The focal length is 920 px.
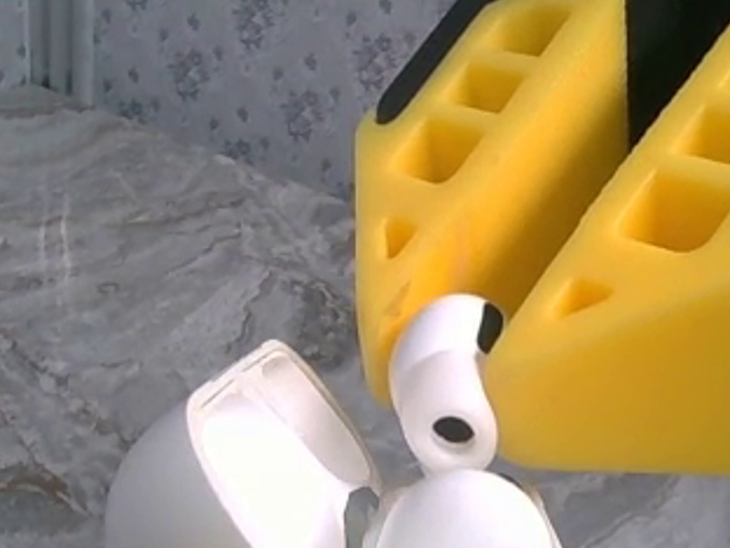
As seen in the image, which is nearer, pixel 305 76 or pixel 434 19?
pixel 434 19

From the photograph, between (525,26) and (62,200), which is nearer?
(525,26)

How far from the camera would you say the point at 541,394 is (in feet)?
0.31

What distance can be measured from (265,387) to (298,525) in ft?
0.05

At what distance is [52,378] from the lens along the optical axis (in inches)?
19.66

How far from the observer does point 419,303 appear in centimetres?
11.1

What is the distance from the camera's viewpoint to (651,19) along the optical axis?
0.441ft

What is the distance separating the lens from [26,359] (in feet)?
1.67

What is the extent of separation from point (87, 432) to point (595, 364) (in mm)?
411

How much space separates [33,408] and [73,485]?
61 millimetres

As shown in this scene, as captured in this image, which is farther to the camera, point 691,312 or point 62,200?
point 62,200

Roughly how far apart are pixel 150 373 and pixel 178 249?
149 mm

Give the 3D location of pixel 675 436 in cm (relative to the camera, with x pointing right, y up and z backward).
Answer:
(3.5, -1.8, -9.9)

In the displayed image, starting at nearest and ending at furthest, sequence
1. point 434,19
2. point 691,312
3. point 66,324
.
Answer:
point 691,312, point 66,324, point 434,19

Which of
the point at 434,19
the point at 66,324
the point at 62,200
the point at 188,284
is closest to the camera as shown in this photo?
the point at 66,324

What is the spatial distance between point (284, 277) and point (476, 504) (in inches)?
22.45

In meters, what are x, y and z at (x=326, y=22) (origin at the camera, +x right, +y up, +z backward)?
(-0.030, 0.208, -0.793)

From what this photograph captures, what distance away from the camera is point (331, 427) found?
8.3 cm

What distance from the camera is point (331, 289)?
2.082 ft

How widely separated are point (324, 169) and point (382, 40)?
0.13 m

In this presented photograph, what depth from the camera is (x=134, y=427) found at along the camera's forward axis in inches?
18.73

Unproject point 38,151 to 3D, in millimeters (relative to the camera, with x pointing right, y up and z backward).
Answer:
(-248, 92, -742)

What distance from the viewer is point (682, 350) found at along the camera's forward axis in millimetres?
93
